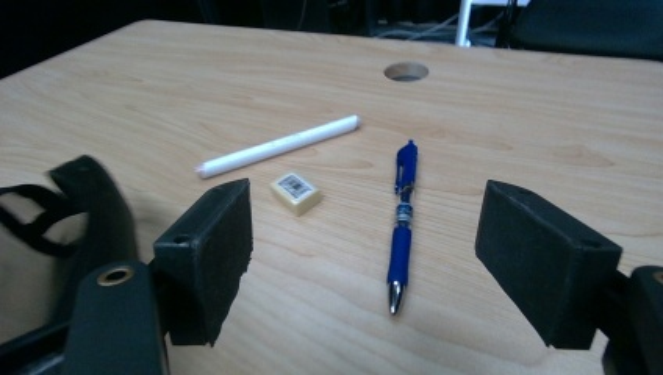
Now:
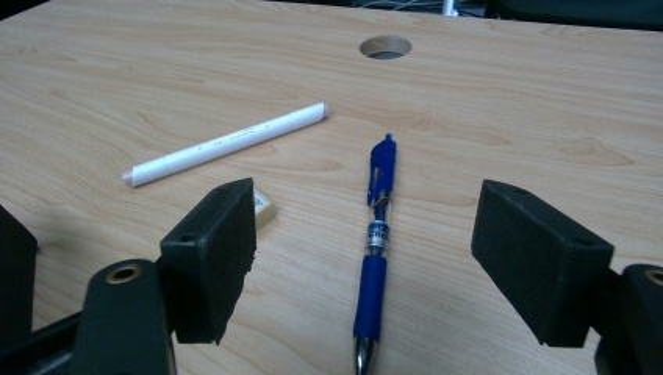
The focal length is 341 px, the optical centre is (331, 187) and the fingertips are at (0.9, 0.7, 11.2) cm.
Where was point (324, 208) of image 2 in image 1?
[359, 196]
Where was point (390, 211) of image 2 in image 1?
[413, 198]
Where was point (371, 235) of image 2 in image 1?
[399, 213]
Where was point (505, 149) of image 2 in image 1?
[508, 153]
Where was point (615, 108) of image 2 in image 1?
[601, 122]
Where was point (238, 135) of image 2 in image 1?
[285, 140]
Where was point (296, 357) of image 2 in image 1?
[342, 299]
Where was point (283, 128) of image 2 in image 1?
[323, 135]
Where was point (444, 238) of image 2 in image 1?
[458, 218]
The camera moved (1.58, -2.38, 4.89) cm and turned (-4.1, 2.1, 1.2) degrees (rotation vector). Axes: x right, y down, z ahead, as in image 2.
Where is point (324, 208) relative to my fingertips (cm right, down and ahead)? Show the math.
In image 1: (359, 196)
Lens distortion: small
Without the rotation = (359, 196) rotated by (4.1, -2.1, -1.2) degrees = (346, 171)
Disparity in y = 171 - 208 = -37 px
Pixels from centre = 171 - 187 = -16 px
Depth = (focal length × move down - pixels from centre × move ahead) / disparity = (341 × (-2.38) - (-16) × 4.89) / (-37) = (-811.58 - (-78.24)) / (-37) = -733.34 / (-37) = 19.8 cm
Right of the camera = (x - centre x) × depth / focal length = (324 - 331) × 19.8 / 341 = -0.4 cm
Down from the camera = (y - centre y) × depth / focal length = (208 - 187) × 19.8 / 341 = 1.2 cm
Offset = (right, down, depth) - fingertips = (-0.4, 1.2, 19.8) - (0.9, 0.7, 11.2) = (-1.3, 0.5, 8.6) cm
Between the fingers? no
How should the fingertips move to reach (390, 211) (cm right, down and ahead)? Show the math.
In image 1: (413, 198)
Lens distortion: small
Without the rotation = (413, 198) rotated by (4.1, -2.1, -1.2) degrees = (400, 172)
Disparity in y = 172 - 211 = -39 px
Pixels from centre = 172 - 187 = -15 px
Depth = (focal length × move down - pixels from centre × move ahead) / disparity = (341 × (-2.38) - (-15) × 4.89) / (-39) = (-811.58 - (-73.35)) / (-39) = -738.23 / (-39) = 18.9 cm
Right of the camera = (x - centre x) × depth / focal length = (390 - 331) × 18.9 / 341 = 3.3 cm
Down from the camera = (y - centre y) × depth / focal length = (211 - 187) × 18.9 / 341 = 1.3 cm
Offset = (right, down, depth) - fingertips = (3.3, 1.3, 18.9) - (0.9, 0.7, 11.2) = (2.4, 0.6, 7.7) cm
Between the fingers? no
